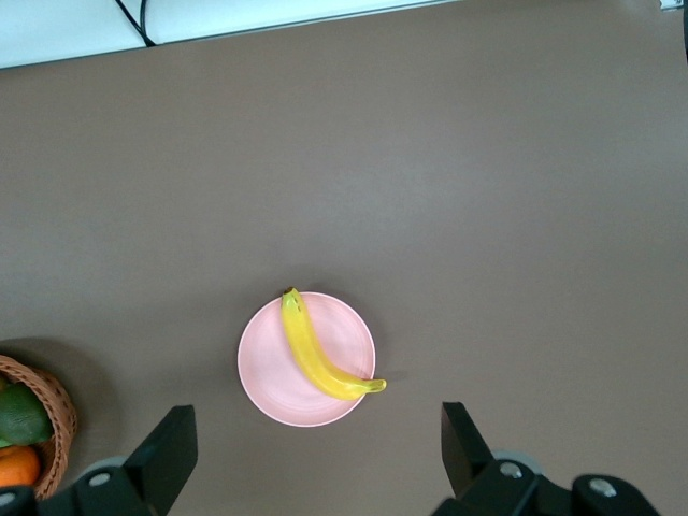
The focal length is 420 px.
How far is it from the banana at column 319, row 361 over to point column 540, row 86? In cm, please. No need to be exact. Digits only. Answer: 52
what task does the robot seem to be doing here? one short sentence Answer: it seems to be moving fruit between a basket and a plate.
what is distance between point column 491, row 258 and the pink plate at column 268, row 377
In cm, please. No need to be exact. Digits only. Answer: 38
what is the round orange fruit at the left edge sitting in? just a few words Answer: a brown wicker basket
What's the depth to point column 341, row 473? In cm, please. No need to be exact. Digits only. Answer: 63
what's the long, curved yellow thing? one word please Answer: banana
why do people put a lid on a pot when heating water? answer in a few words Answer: so it boils faster
